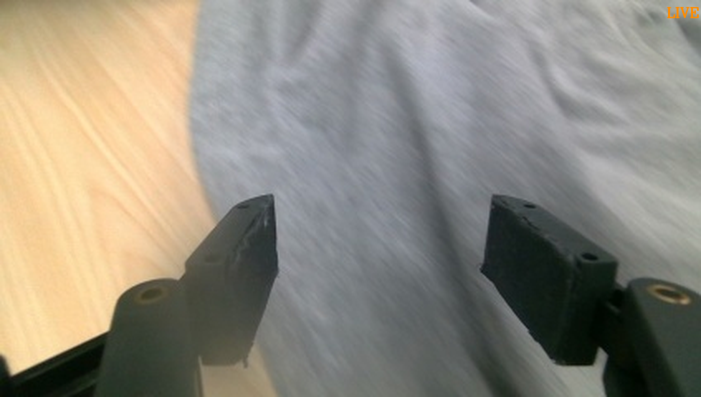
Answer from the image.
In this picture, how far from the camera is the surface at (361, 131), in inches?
The camera is 7.0 inches from the surface at (361, 131).
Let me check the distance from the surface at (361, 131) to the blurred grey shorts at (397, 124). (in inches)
My estimate is 0.7 inches.
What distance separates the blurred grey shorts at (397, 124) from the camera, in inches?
Somewhere near 7.0 inches.
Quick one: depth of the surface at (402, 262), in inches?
About 5.6 inches.
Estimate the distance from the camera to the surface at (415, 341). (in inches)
Roughly 5.0 inches.
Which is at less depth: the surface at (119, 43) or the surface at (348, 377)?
The surface at (348, 377) sits closer.
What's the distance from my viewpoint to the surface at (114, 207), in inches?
About 6.3 inches from the camera.
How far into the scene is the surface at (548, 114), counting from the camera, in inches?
The camera is 7.1 inches from the surface at (548, 114).
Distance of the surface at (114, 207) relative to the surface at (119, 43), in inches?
About 4.7 inches apart.
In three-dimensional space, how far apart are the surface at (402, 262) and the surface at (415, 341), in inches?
approx 1.2 inches
